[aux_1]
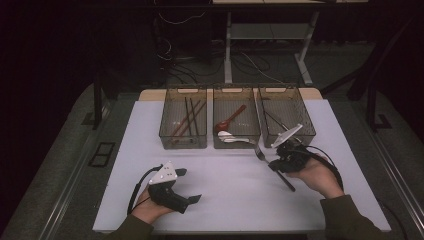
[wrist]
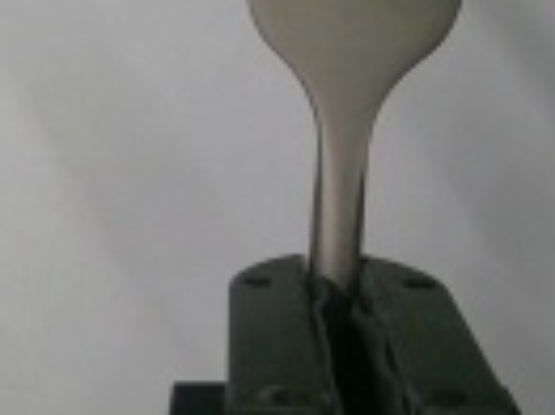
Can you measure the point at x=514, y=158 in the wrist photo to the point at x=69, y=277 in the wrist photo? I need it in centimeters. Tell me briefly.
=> Just about 7.9 cm.
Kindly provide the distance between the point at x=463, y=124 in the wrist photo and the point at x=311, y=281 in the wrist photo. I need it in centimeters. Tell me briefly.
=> About 7.3 cm apart.
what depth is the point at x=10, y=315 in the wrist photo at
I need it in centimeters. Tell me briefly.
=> I'd estimate 15.5 cm.
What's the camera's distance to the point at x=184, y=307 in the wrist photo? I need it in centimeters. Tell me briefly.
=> 15.5 cm or so.
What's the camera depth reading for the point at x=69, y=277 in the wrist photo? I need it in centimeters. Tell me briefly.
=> It's roughly 15.6 cm from the lens.
